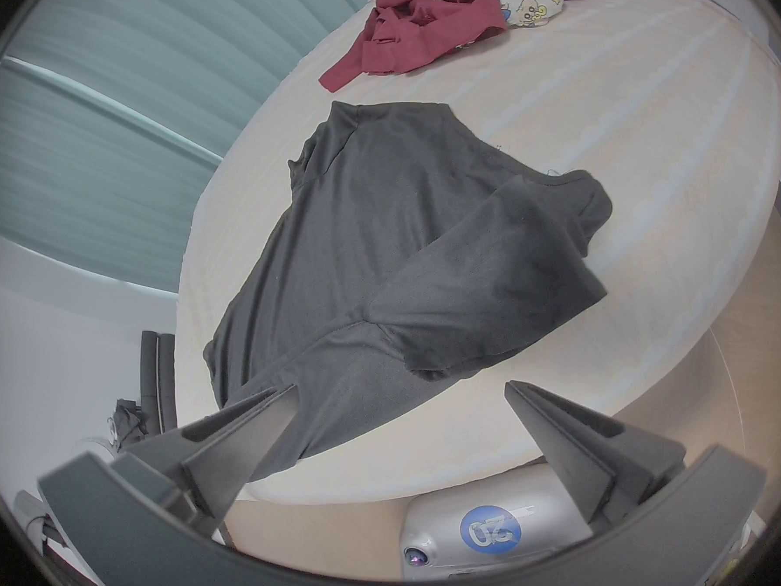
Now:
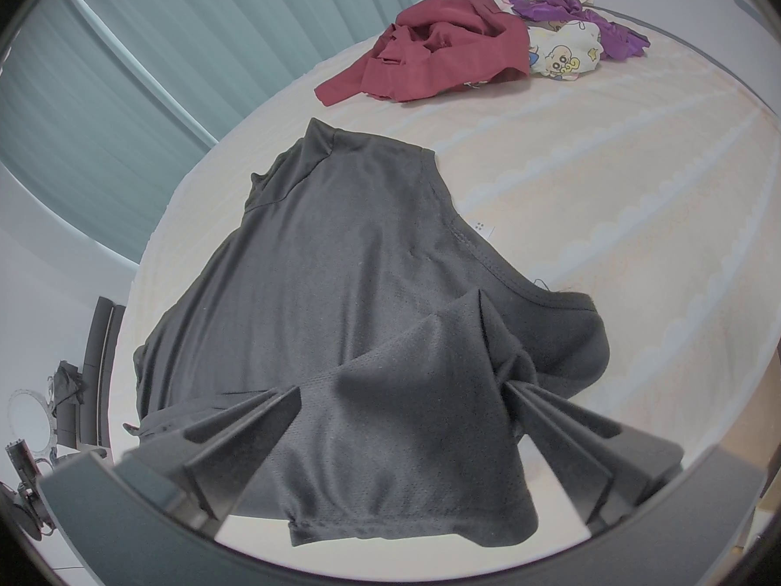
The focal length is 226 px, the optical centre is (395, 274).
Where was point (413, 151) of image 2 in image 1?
[431, 107]
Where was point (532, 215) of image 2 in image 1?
[535, 132]
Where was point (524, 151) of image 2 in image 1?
[518, 89]
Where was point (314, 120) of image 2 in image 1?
[335, 103]
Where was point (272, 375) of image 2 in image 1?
[358, 298]
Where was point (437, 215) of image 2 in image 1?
[464, 147]
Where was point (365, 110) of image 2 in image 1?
[373, 86]
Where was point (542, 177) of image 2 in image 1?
[536, 105]
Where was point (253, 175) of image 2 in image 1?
[290, 162]
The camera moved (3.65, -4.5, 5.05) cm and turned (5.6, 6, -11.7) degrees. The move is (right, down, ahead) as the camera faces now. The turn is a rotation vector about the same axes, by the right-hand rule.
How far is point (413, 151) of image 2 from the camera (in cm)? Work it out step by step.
In image 1: (431, 107)
Lens distortion: too large to triangulate
Depth by eye ≈ 19.5 cm
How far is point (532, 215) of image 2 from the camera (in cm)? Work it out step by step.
In image 1: (535, 132)
Lens distortion: too large to triangulate
Depth by eye ≈ 13.9 cm
